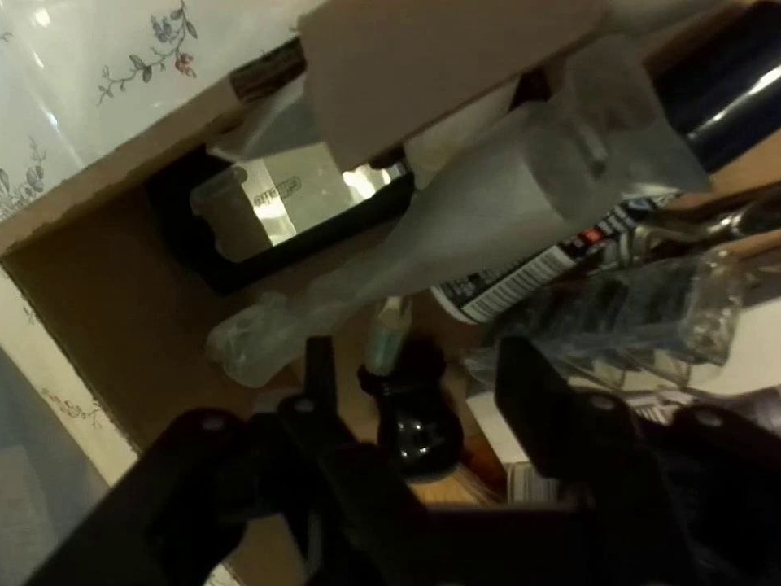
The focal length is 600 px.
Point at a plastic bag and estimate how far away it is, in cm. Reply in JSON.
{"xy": [481, 204], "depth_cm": 15.9}
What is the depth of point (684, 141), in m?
0.16
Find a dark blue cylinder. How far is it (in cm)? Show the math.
Pixel: (739, 85)
Opposite edges: (714, 37), (777, 129)
Span in the image = sqrt((777 - 714)**2 + (129 - 37)**2) = 112 px
Physical span ~ 3.0 cm
Distance from the camera = focal length * physical span / span in the image = 600 * 3.0 / 112 = 16.1 cm
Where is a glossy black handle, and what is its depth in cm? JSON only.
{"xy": [420, 439], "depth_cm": 23.1}
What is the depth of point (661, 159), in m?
0.15
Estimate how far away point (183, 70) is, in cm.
23.3
